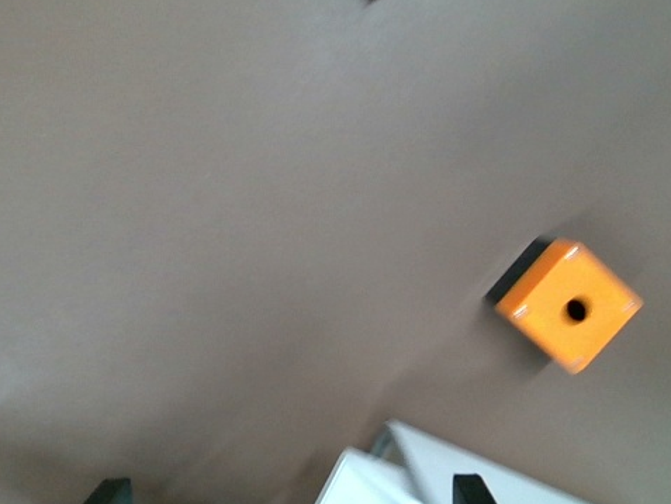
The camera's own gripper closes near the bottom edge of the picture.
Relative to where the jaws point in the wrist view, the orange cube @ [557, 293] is 2.6 cm up.
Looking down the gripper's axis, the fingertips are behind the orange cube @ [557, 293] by 25.5 cm.
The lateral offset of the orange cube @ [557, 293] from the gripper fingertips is 18.9 cm to the right.
